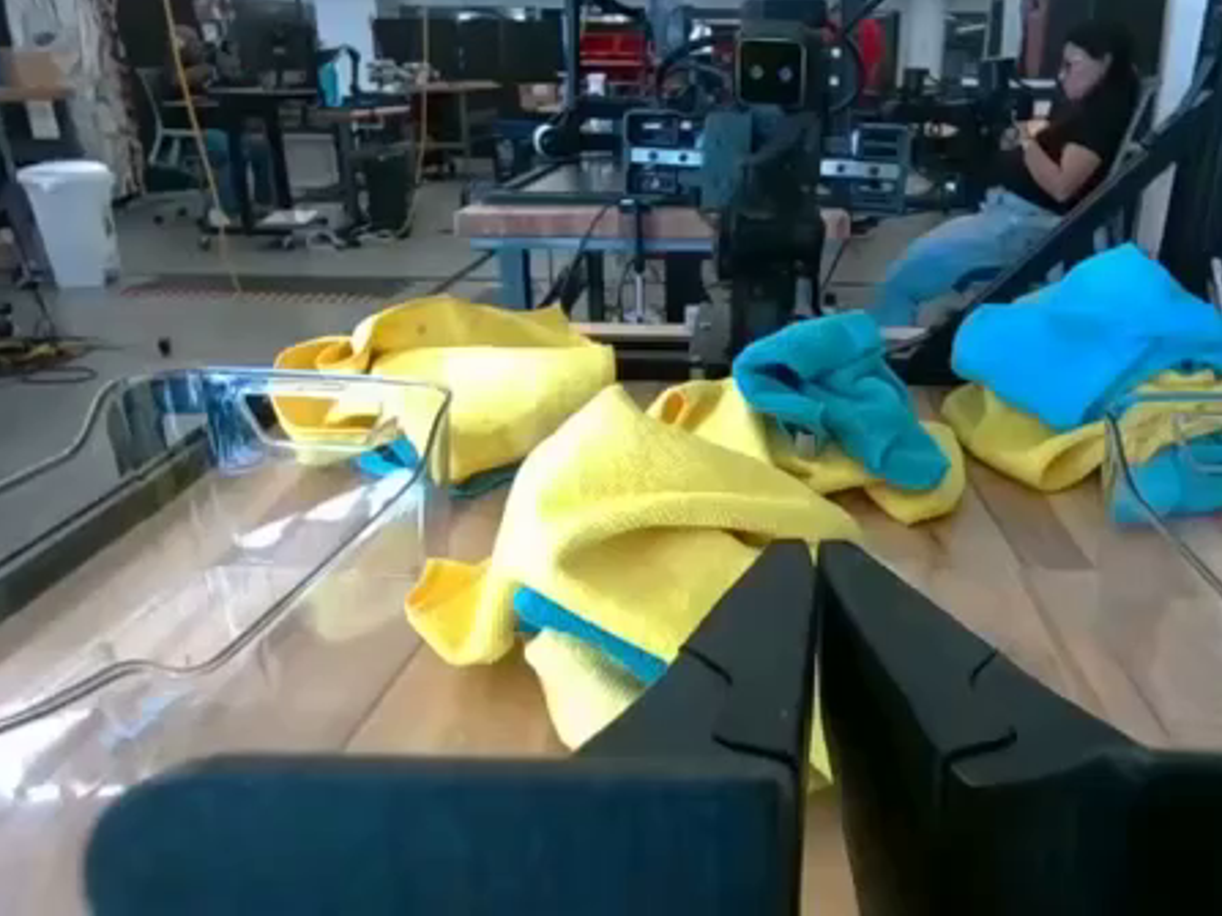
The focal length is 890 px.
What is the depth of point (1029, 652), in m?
0.40
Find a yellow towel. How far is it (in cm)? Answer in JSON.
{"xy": [1010, 438], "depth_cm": 58.1}
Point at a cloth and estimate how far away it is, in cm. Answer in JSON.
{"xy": [821, 384], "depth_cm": 53.1}
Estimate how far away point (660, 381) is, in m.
0.77
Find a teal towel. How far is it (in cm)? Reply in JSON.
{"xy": [1064, 345], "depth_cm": 57.1}
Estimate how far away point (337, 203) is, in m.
4.59
